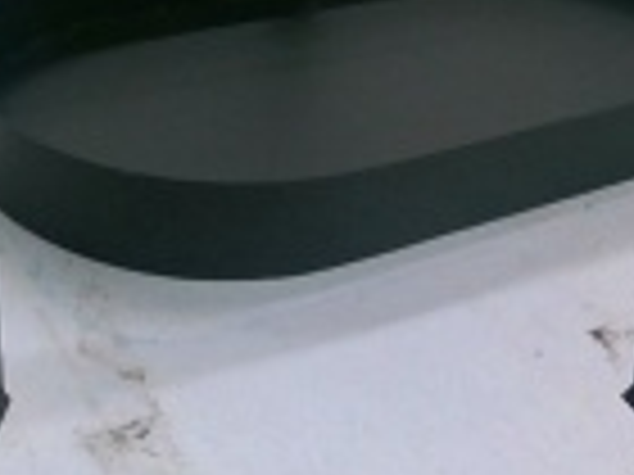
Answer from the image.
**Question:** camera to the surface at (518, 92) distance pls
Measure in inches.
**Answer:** Around 13.7 inches

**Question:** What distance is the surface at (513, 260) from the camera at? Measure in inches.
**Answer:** Around 10.8 inches

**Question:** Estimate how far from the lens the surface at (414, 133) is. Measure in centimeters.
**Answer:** Around 31.9 centimeters

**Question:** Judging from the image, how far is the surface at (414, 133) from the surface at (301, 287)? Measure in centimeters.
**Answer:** Around 8.7 centimeters

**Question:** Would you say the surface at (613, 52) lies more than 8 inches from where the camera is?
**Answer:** Yes

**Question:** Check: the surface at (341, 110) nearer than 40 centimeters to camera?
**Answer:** Yes

